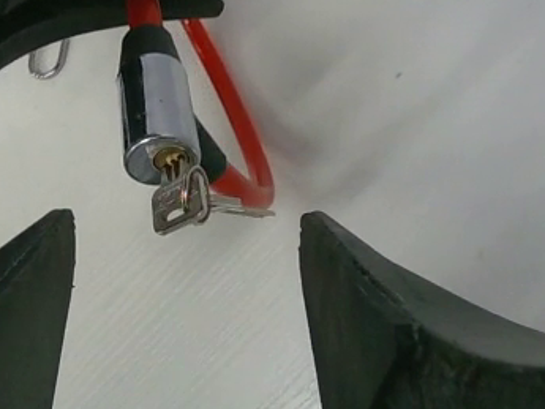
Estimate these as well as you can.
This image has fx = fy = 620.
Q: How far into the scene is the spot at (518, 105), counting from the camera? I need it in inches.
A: approximately 13.4 inches
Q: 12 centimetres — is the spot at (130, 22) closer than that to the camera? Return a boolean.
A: false
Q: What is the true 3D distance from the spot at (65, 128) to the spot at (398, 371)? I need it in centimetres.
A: approximately 38.4 centimetres
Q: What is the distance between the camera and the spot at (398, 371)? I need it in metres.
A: approximately 0.084 metres
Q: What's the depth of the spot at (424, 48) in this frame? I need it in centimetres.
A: approximately 36.3 centimetres
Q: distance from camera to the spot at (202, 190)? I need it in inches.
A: approximately 7.2 inches
